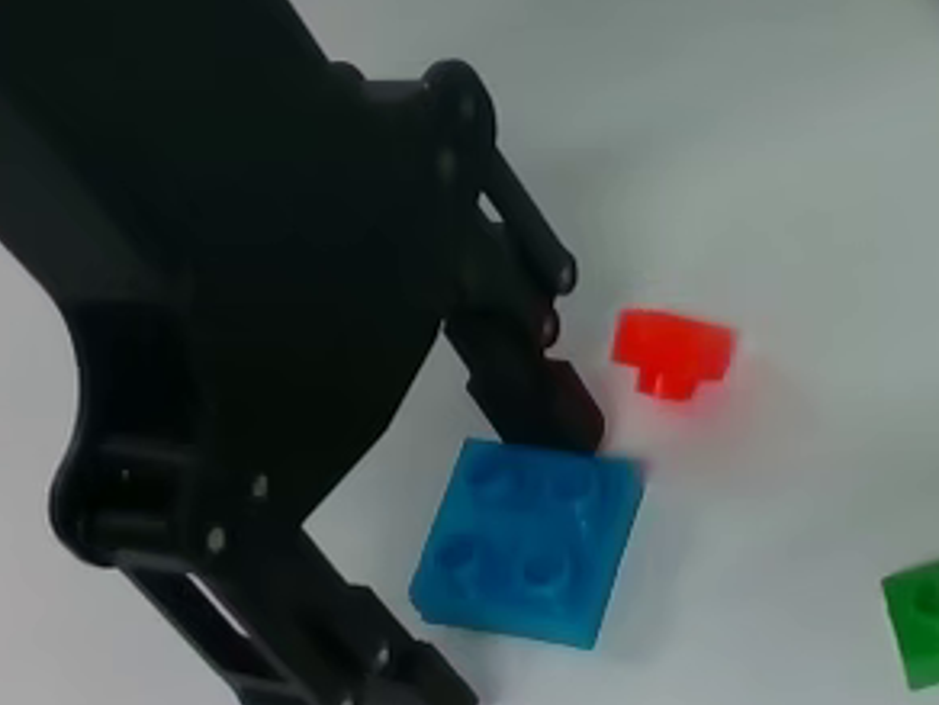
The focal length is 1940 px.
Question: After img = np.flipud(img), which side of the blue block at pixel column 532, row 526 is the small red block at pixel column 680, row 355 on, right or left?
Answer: Right.

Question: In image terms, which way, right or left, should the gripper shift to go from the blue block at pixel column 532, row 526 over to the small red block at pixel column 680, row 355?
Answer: Right.

